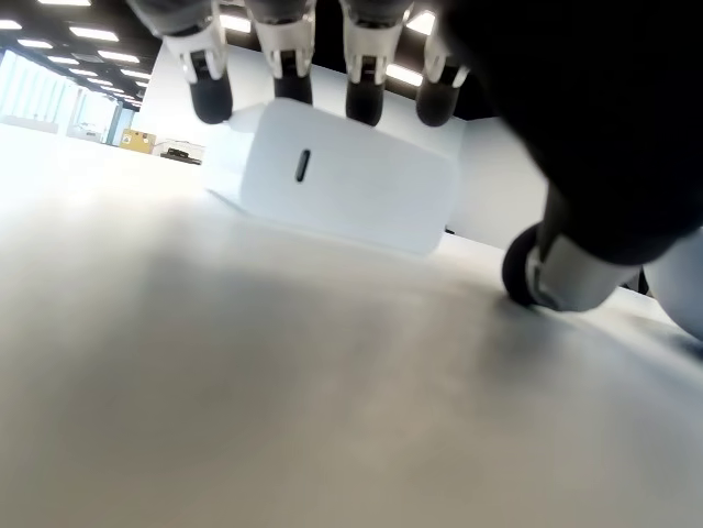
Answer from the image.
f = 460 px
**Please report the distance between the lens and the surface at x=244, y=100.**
approx. 21.7ft

